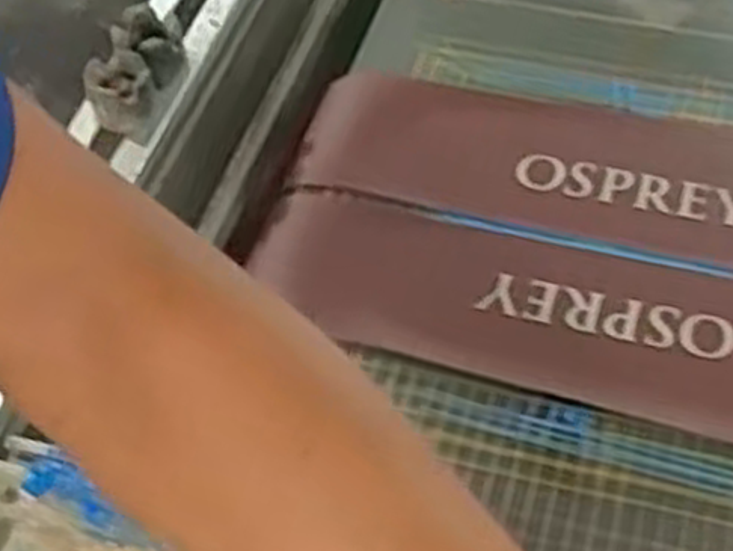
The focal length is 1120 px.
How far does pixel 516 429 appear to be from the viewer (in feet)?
1.705

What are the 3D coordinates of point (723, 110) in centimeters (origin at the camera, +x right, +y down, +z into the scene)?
(20.8, -9.5, 65.2)

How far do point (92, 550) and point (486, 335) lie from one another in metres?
0.211

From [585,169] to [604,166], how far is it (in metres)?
0.011

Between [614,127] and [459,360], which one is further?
[614,127]

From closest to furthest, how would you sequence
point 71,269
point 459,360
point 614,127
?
point 71,269, point 459,360, point 614,127

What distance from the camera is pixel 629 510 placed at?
0.494 metres

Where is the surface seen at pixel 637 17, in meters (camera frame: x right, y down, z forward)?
(0.166, -0.157, 0.691)

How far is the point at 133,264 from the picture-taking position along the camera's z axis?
0.300 m

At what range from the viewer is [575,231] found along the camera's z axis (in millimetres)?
600

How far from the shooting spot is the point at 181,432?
0.300m

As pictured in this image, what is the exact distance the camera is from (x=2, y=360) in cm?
30.3

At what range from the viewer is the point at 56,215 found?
293 mm

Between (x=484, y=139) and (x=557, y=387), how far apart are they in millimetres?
170

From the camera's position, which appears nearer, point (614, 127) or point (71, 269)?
point (71, 269)

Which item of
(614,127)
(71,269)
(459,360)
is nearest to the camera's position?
(71,269)

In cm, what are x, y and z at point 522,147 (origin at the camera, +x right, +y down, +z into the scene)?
(8.8, -7.1, 63.2)

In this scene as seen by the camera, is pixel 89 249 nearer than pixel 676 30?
Yes

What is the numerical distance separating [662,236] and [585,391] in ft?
0.364

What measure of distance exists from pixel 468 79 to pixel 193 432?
1.364 feet

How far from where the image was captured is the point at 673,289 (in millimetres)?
565

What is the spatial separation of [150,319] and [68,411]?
3.5 centimetres

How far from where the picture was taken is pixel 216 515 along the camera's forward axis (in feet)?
0.977
